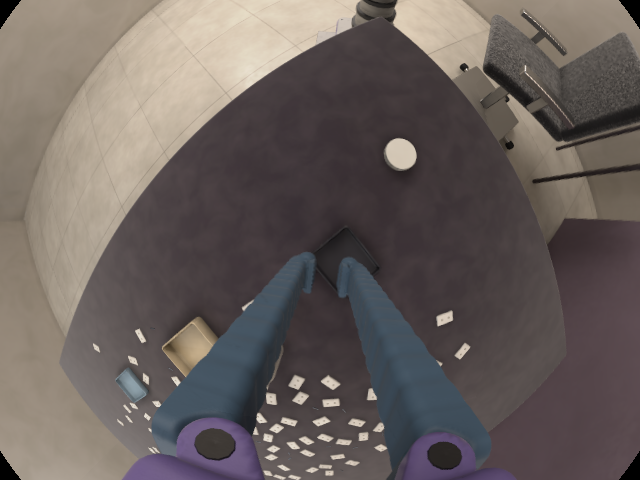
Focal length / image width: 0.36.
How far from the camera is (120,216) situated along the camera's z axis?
1135 mm

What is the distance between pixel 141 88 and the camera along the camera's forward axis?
3.457ft

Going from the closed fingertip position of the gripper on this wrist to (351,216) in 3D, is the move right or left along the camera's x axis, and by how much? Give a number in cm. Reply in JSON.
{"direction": "right", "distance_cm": 4.1}

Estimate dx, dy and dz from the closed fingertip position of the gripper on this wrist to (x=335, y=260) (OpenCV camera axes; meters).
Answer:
(0.016, -0.012, 0.062)

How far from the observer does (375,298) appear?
0.167m

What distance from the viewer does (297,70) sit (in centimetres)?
33.8

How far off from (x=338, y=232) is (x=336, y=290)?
9.1 cm

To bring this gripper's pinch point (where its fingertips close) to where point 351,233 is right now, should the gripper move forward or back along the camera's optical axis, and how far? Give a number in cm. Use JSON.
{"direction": "forward", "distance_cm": 5.5}

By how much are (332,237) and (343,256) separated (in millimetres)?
37

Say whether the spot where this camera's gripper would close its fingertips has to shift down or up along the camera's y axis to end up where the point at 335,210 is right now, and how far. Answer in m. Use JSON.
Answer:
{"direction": "up", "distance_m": 0.090}

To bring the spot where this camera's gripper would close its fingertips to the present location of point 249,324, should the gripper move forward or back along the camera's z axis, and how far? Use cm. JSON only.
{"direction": "back", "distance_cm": 19.7}

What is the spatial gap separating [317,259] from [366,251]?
78 millimetres

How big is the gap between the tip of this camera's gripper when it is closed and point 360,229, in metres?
0.102

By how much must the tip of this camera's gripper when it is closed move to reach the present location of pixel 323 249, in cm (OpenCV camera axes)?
(-0.3, -2.9, 6.2)

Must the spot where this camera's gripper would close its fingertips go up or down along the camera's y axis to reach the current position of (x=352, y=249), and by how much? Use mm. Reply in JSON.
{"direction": "up", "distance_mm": 29}

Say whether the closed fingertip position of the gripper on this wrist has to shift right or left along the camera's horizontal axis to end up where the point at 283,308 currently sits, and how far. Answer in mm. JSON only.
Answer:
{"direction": "left", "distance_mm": 31}

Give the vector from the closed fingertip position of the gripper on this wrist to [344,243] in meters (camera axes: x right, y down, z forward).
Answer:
(0.029, -0.039, 0.060)

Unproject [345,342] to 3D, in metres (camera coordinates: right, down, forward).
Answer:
(0.045, 0.180, 0.377)

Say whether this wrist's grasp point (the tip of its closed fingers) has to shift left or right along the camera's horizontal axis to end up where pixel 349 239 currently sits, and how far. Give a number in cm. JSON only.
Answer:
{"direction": "right", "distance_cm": 3.7}

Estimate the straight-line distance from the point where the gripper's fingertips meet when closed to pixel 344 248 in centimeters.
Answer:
7.4
